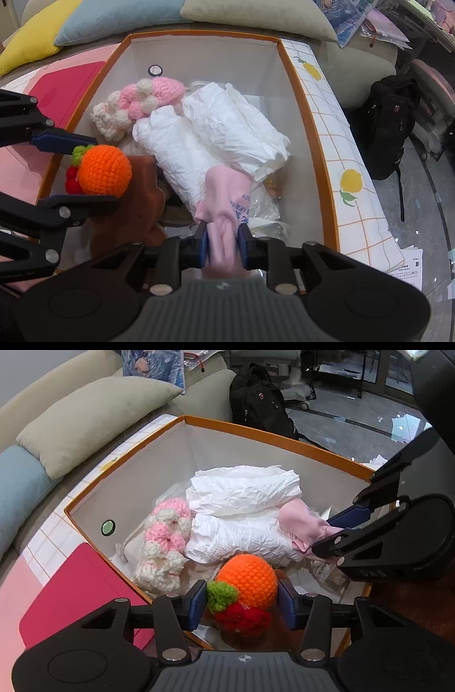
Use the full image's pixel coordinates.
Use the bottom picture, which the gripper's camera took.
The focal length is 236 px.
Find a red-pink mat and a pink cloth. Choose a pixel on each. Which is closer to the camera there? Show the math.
Red-pink mat: at (73, 596), depth ≈ 14.3 cm
Pink cloth: at (302, 523), depth ≈ 20.4 cm
Depths: 14.3 < 20.4
Closer: red-pink mat
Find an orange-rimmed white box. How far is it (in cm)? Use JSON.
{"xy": [275, 436], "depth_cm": 25.0}
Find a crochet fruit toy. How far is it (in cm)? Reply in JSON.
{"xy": [249, 582], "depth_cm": 13.6}
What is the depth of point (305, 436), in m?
1.07
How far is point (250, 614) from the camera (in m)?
0.13
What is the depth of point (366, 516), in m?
0.17
